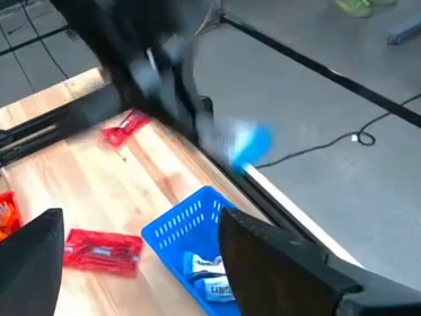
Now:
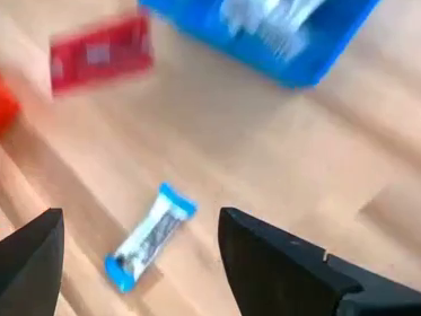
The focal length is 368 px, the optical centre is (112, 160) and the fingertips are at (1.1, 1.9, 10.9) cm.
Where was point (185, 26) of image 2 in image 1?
[164, 262]
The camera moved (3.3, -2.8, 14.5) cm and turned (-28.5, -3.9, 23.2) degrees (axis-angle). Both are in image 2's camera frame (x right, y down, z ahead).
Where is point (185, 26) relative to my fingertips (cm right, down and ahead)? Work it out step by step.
In image 1: (164, 262)
Lens distortion: small, but the shift is too small to rely on once the turn is undone
Depth ≈ 30.2 cm
Right of the camera = (x - centre x) * depth / focal length = (185 - 112) * 30.2 / 368 = 6.0 cm
Down from the camera = (y - centre y) * depth / focal length = (26 - 160) * 30.2 / 368 = -11.0 cm
From the fingertips = (right, down, depth) - fingertips = (6.0, -11.0, 30.2) - (1.1, 1.9, 10.9) = (4.9, -12.9, 19.3) cm
Between the fingers? no
